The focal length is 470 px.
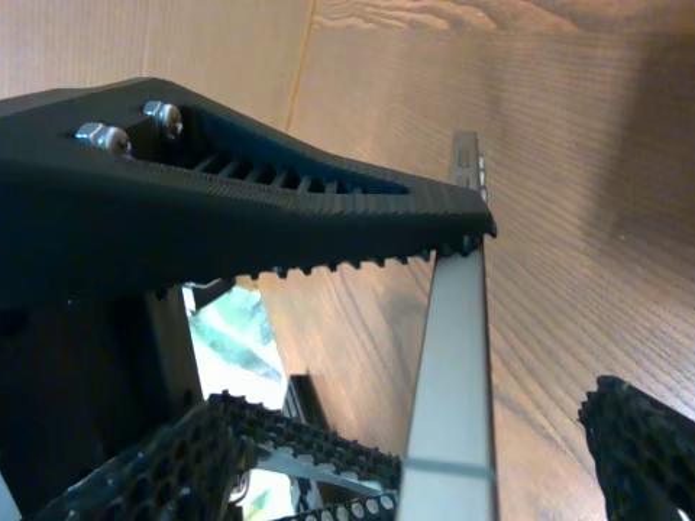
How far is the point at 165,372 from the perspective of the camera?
4.89 inches

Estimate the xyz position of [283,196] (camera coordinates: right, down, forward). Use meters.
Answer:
(-0.009, -0.010, 0.071)

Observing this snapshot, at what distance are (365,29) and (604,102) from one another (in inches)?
13.96

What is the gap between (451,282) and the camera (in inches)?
2.80

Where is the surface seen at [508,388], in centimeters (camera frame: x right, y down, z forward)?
(8.5, 6.8, 24.1)

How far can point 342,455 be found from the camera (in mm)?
133

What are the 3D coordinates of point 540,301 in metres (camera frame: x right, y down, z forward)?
(0.097, 0.021, 0.227)

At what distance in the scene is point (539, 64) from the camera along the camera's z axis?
244 mm

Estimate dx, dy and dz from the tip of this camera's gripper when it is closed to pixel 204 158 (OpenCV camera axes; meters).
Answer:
(-0.036, -0.055, 0.000)

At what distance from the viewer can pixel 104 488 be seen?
0.216ft

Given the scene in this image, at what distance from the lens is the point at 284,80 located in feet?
2.41

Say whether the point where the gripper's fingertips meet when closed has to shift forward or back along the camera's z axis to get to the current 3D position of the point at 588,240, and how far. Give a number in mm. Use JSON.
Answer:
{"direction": "forward", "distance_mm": 109}

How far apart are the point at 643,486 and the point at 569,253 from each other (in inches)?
6.55

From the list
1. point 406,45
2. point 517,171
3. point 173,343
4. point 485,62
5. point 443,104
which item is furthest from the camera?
point 406,45

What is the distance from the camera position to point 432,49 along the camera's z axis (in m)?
0.36

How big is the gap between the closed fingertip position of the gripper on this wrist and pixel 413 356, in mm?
246

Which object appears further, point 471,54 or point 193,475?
point 471,54

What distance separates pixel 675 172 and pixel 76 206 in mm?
194

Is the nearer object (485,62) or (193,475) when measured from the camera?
(193,475)

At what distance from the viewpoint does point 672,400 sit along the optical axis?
0.16m

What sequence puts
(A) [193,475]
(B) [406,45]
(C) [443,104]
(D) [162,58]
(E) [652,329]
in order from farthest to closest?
(D) [162,58] > (B) [406,45] > (C) [443,104] > (E) [652,329] > (A) [193,475]

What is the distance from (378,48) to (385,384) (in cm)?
31.7

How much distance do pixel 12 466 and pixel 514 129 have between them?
25.6 centimetres

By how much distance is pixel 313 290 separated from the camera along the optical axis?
57.0 cm

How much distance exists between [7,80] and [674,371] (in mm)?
796

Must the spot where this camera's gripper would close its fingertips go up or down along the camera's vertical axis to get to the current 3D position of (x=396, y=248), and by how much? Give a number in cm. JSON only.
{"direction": "up", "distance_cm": 3.6}
